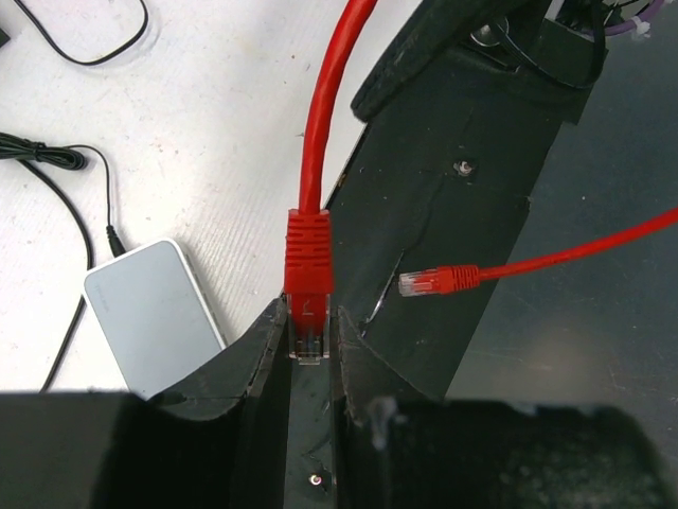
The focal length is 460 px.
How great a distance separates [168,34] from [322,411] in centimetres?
29.1

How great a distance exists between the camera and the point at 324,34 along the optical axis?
337 millimetres

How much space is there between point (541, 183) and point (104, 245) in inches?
12.45

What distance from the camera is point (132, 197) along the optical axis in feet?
1.045

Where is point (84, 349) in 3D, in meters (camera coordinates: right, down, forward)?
(-0.176, 0.065, 0.309)

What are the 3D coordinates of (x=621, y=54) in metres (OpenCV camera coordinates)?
(0.213, -0.151, 0.350)

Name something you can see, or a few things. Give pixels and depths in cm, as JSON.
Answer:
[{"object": "red plug", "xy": [308, 252], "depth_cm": 12.2}]

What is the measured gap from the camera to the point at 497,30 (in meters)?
0.331

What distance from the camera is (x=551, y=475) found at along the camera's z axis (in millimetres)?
30

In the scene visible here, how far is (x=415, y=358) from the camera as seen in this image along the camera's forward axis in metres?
0.323

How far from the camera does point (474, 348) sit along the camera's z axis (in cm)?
32.7

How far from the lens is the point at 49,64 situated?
1.053 ft

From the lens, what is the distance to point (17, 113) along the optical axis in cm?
31.7

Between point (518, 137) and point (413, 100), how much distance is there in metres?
0.082

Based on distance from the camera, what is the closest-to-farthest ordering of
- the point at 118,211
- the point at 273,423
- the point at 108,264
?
the point at 273,423 → the point at 108,264 → the point at 118,211

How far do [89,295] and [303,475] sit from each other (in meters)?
0.187

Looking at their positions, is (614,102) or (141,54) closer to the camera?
(141,54)

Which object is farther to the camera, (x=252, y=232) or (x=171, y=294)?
(x=252, y=232)
